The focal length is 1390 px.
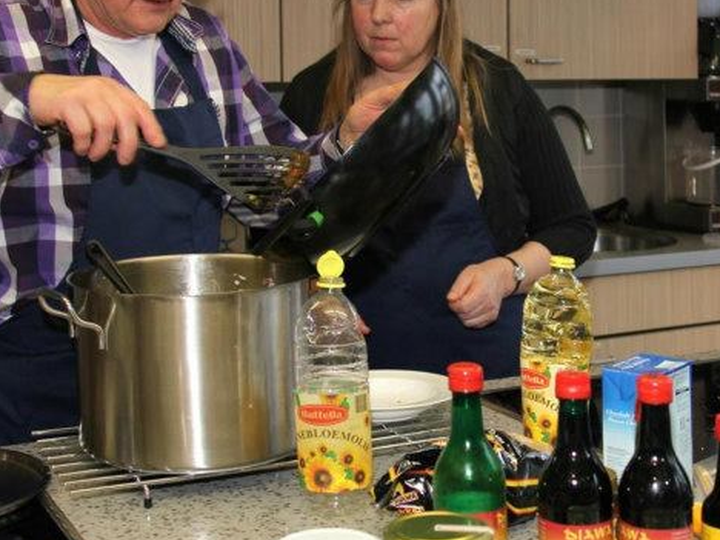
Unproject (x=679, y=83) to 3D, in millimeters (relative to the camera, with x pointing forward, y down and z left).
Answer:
(3755, -509, -871)

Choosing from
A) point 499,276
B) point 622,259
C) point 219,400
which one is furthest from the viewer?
point 622,259

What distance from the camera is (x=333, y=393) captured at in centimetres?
141

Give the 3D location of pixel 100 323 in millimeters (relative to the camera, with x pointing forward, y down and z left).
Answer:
(1459, 55, 264)

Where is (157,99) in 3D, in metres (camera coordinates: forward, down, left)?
(2.01, -0.24, 0.28)

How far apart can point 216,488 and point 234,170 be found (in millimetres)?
380

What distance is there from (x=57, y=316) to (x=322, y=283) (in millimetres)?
282

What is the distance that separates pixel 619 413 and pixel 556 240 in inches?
44.4

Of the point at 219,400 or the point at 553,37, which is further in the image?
the point at 553,37

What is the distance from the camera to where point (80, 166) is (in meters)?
1.90

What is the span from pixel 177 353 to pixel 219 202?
0.65 metres

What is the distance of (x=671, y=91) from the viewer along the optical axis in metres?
3.79

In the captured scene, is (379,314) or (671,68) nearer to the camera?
(379,314)

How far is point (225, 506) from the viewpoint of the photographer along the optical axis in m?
1.49

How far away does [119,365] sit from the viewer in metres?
1.46

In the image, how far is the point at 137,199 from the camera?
195 cm

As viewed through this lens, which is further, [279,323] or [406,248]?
[406,248]

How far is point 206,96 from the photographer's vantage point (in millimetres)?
2051

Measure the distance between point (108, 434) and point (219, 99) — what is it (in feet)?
2.33

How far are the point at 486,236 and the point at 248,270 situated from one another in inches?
36.1

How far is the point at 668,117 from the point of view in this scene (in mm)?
3816

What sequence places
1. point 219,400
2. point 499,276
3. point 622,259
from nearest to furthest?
point 219,400, point 499,276, point 622,259

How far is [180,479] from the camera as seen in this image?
1.55 meters
